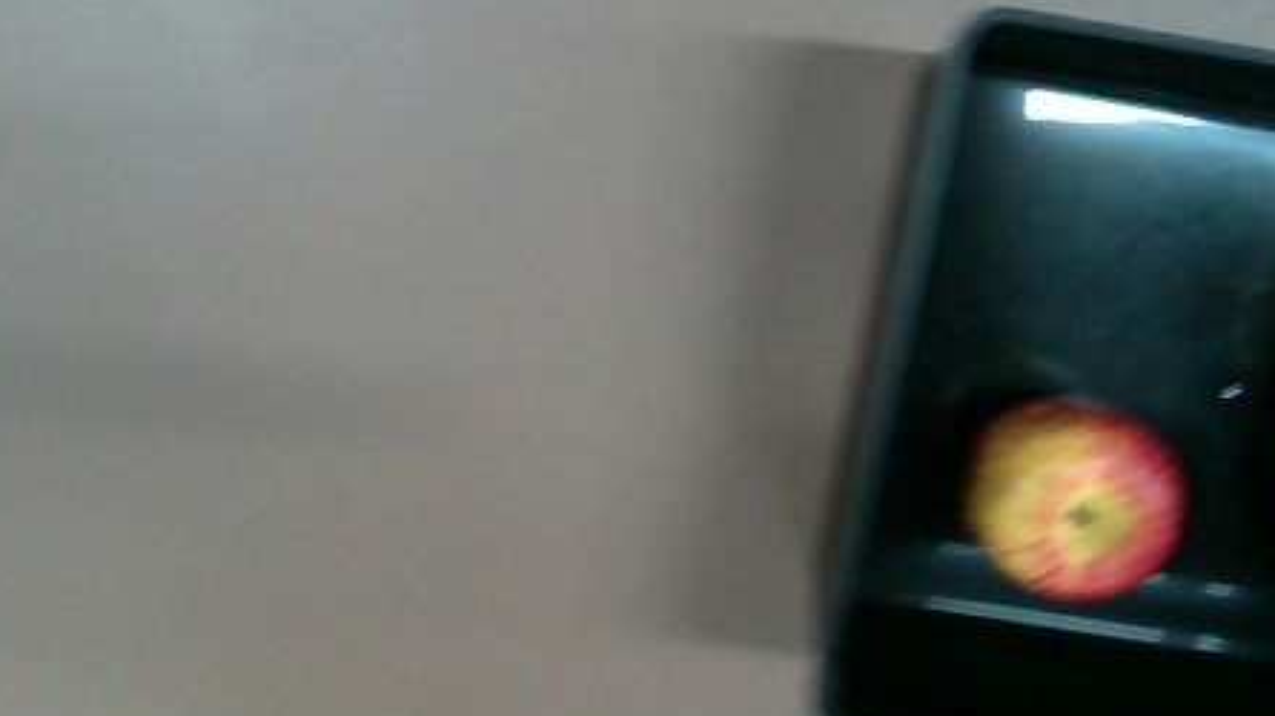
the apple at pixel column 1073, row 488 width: 76 mm.
